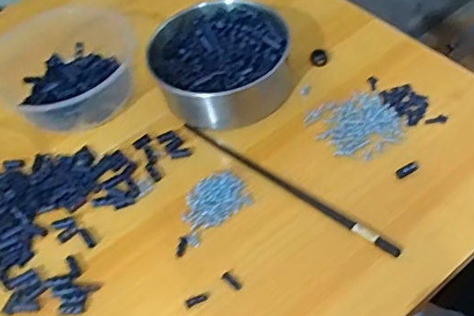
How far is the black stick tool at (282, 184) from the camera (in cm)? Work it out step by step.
Edge pixels: (185, 124), (401, 254)
Real size parallel to the image plane: about 20.9 cm
Apparent size = sqrt((401 - 185)^2 + (254 - 124)^2) = 252 px
Focal length: about 560 px
Depth = focal length * real size / apparent size = 560 * 20.9 / 252 = 46.4 cm
